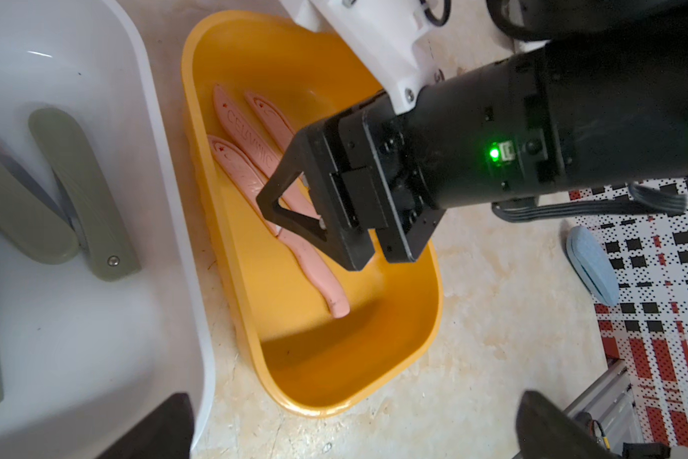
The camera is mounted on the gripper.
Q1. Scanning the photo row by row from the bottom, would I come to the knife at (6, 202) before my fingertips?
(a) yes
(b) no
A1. (b)

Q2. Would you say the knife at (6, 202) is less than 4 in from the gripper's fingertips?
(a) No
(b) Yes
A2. (a)

